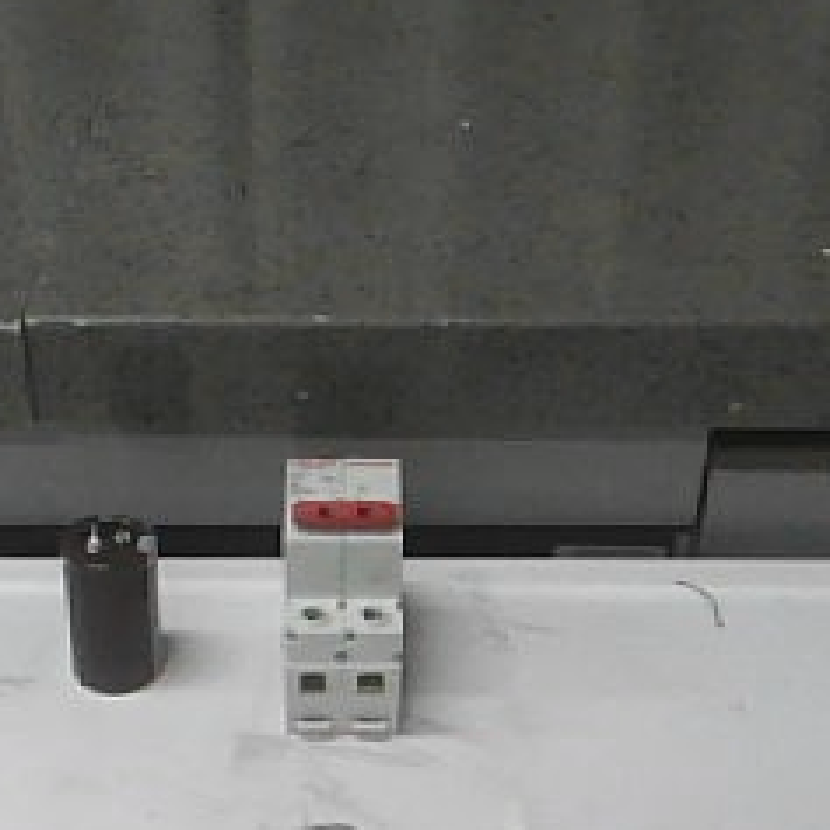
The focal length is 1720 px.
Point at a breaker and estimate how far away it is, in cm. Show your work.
Location: (337, 593)
Edge pixels: (343, 460), (343, 733)
Size in pixels = 733 − 460 = 273 px
Physical size ≈ 8.3 cm
Depth = focal length × physical size / size in pixels = 1720 × 8.3 / 273 = 52.3 cm
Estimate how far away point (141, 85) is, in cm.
72.3
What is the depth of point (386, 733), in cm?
52.9
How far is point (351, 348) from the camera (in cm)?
55.3
